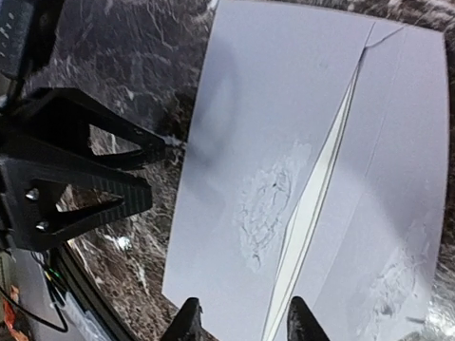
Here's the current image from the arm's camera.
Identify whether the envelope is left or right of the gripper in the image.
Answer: right
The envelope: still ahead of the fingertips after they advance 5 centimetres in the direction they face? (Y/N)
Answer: Y
